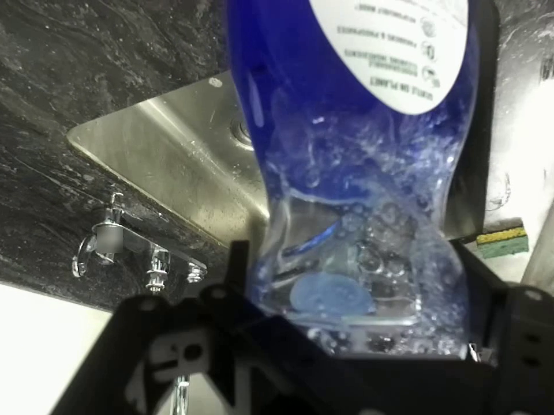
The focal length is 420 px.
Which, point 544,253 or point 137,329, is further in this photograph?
point 544,253

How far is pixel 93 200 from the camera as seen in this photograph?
1.674ft

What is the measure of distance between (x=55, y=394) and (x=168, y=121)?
36.7 cm

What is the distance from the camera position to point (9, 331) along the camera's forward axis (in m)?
0.457

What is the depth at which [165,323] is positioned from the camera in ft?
0.357

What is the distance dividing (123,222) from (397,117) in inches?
18.50

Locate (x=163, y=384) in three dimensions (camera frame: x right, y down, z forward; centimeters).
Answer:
(-3.1, 4.8, 11.3)

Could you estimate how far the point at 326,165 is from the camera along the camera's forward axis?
0.477 feet

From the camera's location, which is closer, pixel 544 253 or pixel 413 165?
pixel 413 165

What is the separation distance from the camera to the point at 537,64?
13.68 inches

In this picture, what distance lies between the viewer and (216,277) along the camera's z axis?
78.3cm

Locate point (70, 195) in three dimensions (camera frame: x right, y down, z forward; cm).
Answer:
(-24.3, -1.4, 49.6)

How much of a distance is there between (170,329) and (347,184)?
0.244 feet

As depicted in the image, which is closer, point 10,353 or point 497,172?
point 10,353

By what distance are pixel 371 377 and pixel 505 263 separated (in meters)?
0.841

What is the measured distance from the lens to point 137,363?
0.294 ft

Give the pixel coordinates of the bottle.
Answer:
[305, 133]

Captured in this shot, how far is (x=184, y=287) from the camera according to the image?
69.3cm
